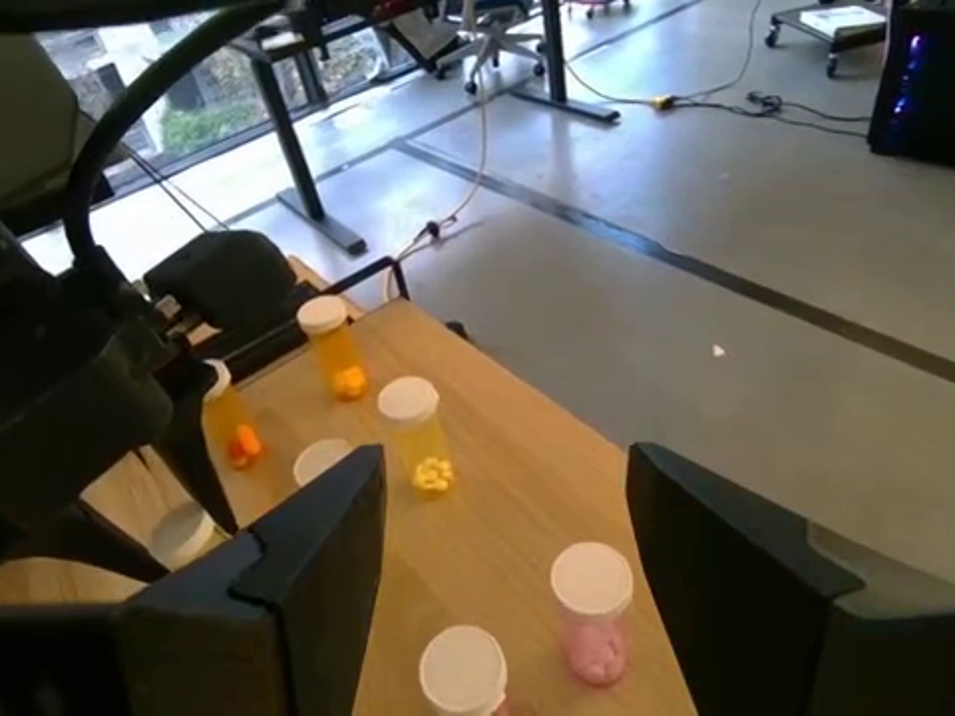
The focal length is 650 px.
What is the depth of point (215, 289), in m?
0.208
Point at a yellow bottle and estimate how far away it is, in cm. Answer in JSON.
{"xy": [229, 428], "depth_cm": 35.3}
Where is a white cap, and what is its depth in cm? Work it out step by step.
Position in the image: (464, 675)
Edges: (420, 670), (506, 670)
Apparent size = 506 − 420 = 86 px
Real size ≈ 2.6 cm
Distance = focal length × real size / apparent size = 650 × 2.6 / 86 = 19.7 cm
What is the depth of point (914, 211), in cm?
205.4
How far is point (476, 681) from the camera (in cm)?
19.1
